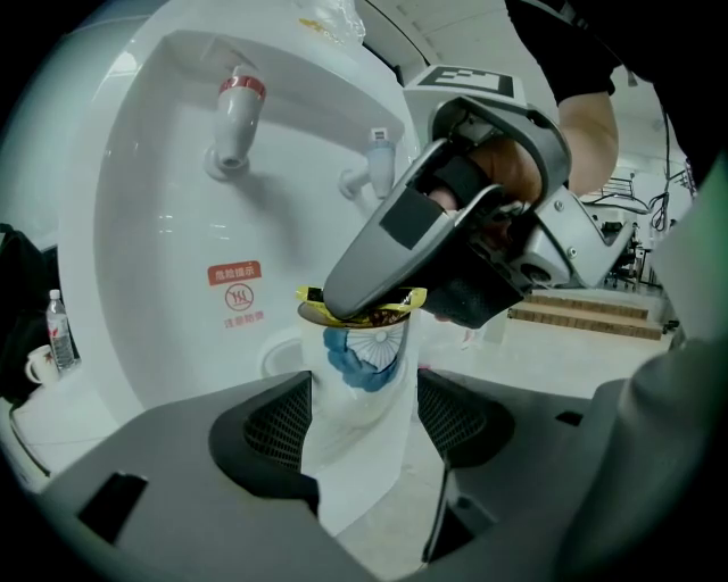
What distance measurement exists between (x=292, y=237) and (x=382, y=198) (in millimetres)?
85

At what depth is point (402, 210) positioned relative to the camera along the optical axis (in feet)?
0.295

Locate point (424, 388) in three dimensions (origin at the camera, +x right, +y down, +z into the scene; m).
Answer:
(0.026, 0.043, 0.066)

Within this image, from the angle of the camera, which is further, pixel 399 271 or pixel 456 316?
pixel 456 316

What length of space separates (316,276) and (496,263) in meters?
0.150

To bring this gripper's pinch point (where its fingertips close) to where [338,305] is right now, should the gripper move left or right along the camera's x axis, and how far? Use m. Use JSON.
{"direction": "left", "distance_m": 0.025}

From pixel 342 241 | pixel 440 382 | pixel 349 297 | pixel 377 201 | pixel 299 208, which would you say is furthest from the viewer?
pixel 377 201

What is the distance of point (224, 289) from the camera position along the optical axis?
10.0 centimetres

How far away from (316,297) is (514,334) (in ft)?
5.506

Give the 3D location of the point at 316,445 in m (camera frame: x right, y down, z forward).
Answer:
(-0.058, 0.191, 0.163)

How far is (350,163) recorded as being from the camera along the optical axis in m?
0.163

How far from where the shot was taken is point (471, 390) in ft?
0.152

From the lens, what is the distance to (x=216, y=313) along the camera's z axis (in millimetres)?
97

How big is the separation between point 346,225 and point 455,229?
117mm

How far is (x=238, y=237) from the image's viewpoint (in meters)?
0.104

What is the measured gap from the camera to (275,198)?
0.390ft

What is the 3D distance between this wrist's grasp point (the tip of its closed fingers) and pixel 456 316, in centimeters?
7.2

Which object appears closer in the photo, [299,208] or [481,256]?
[481,256]

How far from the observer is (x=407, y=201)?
8.8 centimetres

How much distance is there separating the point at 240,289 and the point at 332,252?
88 millimetres

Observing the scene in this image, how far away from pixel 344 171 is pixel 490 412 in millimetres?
210

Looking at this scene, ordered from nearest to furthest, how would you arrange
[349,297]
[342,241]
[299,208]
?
1. [349,297]
2. [299,208]
3. [342,241]

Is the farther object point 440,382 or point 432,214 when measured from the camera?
point 432,214

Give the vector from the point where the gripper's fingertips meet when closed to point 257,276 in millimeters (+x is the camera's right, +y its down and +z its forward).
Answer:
(-89, -63, 7)

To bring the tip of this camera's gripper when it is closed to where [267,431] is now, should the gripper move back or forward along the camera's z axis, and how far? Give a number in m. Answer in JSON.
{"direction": "back", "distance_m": 0.069}

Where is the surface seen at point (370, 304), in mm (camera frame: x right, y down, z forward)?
(4, 9, 107)

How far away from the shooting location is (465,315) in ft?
0.394
